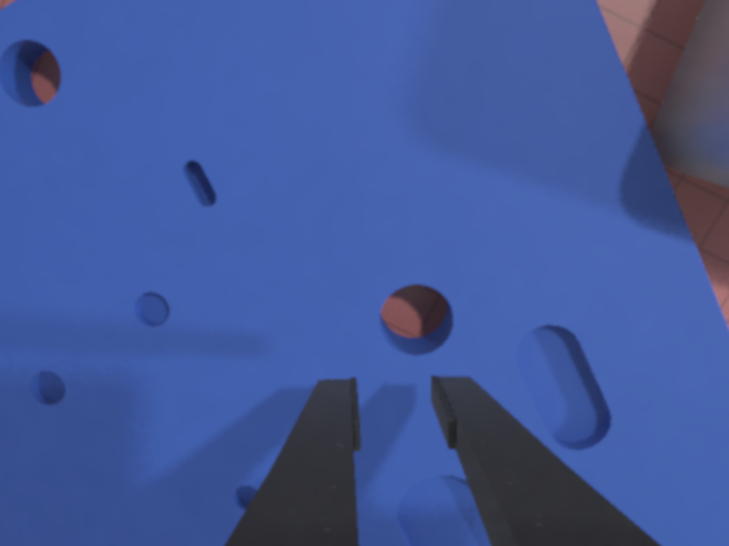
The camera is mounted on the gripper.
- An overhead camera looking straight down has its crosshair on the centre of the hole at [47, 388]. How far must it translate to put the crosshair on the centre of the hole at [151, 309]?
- roughly 34 mm
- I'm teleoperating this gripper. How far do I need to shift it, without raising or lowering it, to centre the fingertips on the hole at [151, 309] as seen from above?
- roughly 58 mm
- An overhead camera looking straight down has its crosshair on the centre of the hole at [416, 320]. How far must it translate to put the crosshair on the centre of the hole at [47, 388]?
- roughly 91 mm
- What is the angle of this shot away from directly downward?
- roughly 11°
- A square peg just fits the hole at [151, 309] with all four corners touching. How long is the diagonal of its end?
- roughly 8 mm
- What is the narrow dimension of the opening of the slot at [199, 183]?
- roughly 5 mm
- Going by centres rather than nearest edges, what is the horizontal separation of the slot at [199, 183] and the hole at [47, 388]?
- roughly 64 mm
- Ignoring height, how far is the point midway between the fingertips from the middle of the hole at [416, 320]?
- roughly 10 mm
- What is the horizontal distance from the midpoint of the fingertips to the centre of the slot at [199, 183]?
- roughly 59 mm
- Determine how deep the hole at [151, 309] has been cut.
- roughly 4 mm
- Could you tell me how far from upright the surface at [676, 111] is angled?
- roughly 0°
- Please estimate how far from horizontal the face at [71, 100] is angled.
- roughly 0°
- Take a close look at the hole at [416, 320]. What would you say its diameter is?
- roughly 17 mm
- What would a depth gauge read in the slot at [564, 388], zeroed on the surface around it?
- roughly 4 mm
